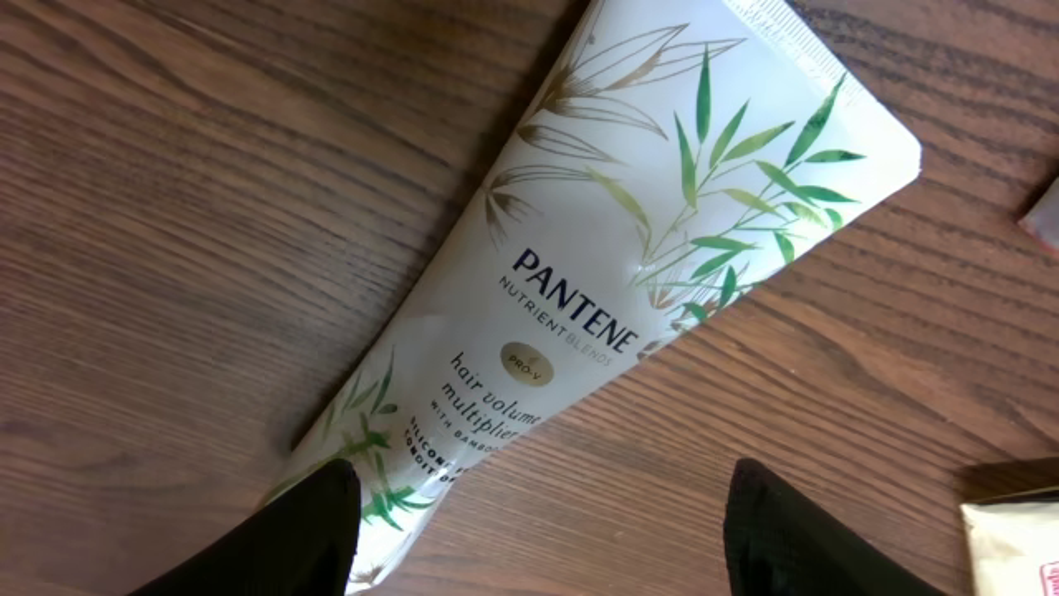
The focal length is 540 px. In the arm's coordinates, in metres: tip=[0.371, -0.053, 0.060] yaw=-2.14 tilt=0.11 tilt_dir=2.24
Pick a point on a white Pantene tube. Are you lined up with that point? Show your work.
White Pantene tube: pixel (704, 148)
Where the gripper would land: (531, 390)
Offset right in the image: about 0.032 m
Offset up in the image: about 0.048 m
Image right, in the arm's axes = (cos(yaw), sin(yaw)) = (cos(-2.14), sin(-2.14)) = (-0.539, -0.842)
Image up, in the arm's axes = (-sin(yaw), cos(yaw)) = (0.842, -0.539)
Move = offset right * image right + offset up * image up = 0.032 * (-0.539, -0.842) + 0.048 * (0.842, -0.539) = (0.023, -0.053) m
New position = tip + move = (0.371, -0.053) + (0.023, -0.053) = (0.394, -0.106) m
Distance to move = sqrt(0.023^2 + (-0.053)^2) = 0.058 m
Lined up (within 0.02 m)? 0.058 >= 0.02, so no
